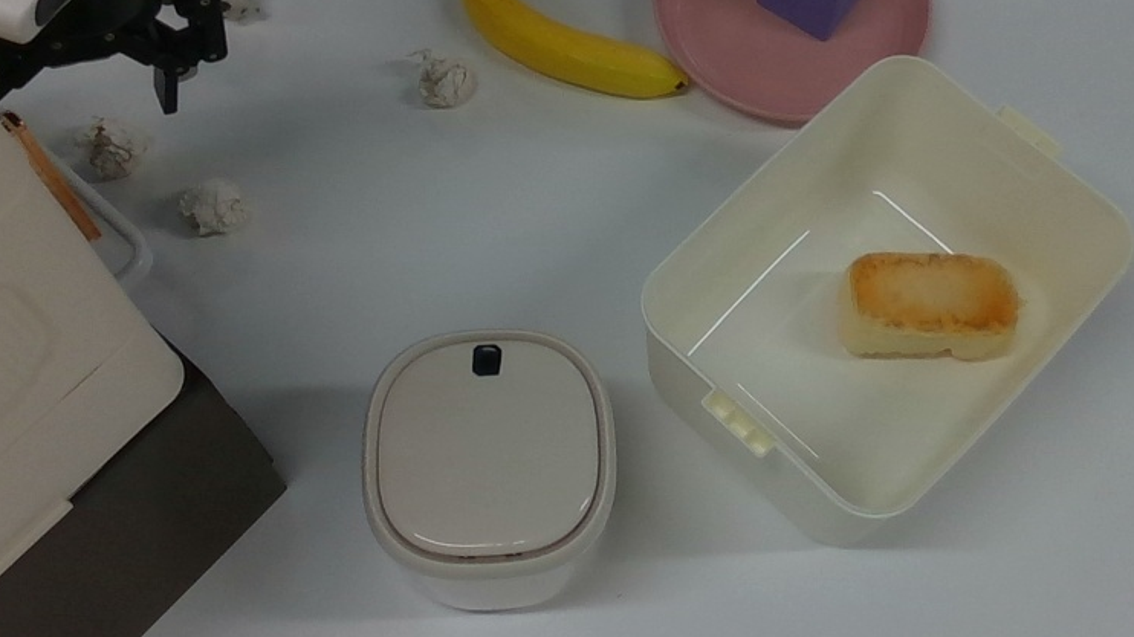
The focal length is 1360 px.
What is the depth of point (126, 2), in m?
0.649
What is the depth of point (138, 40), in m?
0.704
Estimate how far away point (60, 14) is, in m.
0.636
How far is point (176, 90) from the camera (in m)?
0.773
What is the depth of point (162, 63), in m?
0.737
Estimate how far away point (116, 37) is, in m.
0.691
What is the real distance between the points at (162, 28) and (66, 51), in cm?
6.9
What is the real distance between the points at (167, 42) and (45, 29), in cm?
10.5
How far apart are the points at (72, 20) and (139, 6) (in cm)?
3.5
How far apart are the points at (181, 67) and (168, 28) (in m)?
0.023
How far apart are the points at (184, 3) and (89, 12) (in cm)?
7.9
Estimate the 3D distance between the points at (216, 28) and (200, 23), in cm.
1.1
